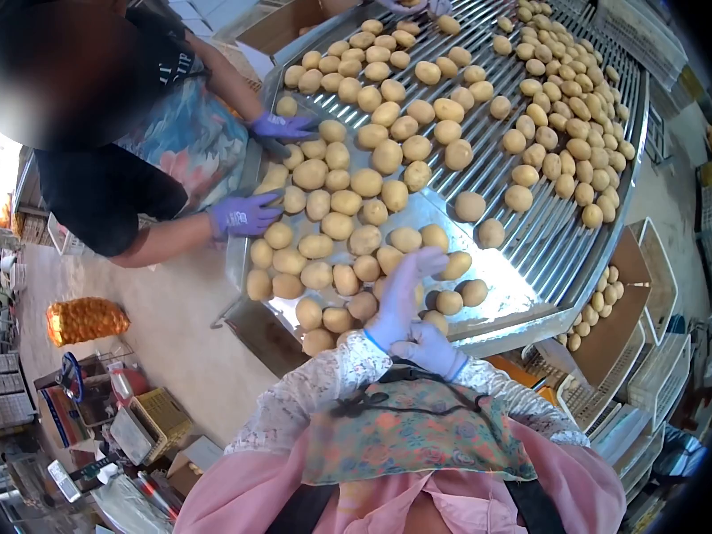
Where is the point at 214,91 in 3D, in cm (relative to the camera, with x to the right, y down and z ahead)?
(-30.2, -38.7, 45.0)

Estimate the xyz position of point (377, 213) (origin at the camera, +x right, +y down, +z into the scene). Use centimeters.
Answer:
(4.3, -10.6, 53.8)

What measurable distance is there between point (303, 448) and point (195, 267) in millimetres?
1467

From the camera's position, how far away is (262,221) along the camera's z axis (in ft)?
1.68

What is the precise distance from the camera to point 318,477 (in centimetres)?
18.7

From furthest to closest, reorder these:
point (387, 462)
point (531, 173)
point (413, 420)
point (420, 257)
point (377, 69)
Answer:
point (377, 69)
point (531, 173)
point (420, 257)
point (413, 420)
point (387, 462)

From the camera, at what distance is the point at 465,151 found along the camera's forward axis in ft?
1.72

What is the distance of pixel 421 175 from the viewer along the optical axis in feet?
1.76

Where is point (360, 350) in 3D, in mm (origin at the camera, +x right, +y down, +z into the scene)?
(8, 117, 374)

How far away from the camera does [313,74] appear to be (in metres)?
0.57

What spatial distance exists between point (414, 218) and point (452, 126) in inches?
9.15

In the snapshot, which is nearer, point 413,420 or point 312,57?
point 413,420

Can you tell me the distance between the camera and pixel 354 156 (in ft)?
2.00

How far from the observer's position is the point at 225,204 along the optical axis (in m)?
0.48

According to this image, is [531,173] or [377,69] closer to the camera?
[531,173]

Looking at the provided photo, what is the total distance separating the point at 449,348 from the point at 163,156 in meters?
0.54

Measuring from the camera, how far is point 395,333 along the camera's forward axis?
39.6 cm

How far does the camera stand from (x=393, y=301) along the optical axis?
1.238 feet

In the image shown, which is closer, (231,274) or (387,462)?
(387,462)

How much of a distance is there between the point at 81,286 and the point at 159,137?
2453 mm

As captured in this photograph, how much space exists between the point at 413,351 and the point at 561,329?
1.276 feet

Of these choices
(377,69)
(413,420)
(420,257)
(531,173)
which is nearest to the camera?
(413,420)

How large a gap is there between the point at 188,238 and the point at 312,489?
19.10 inches
